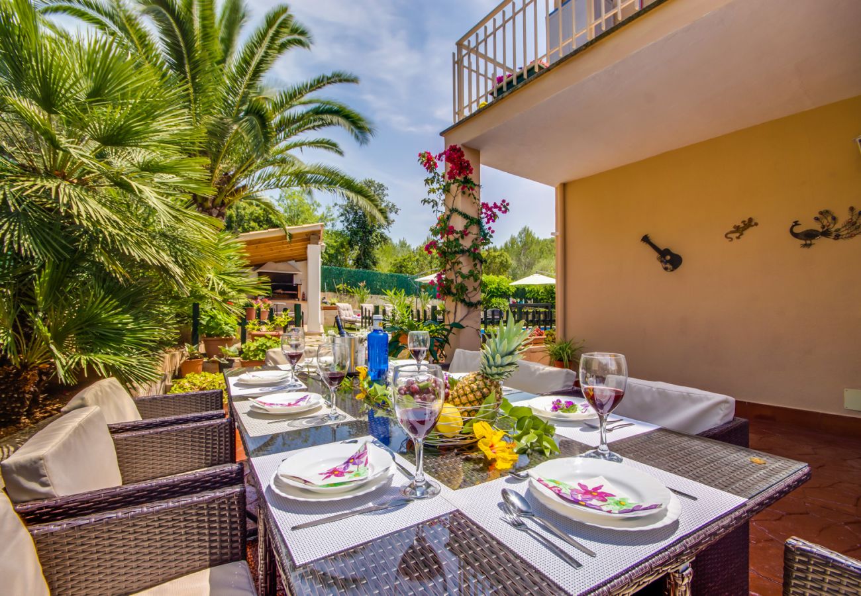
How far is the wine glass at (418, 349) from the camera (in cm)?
194.5
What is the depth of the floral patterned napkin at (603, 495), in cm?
81.6
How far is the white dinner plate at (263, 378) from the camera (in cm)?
212.5
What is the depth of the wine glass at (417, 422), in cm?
88.9
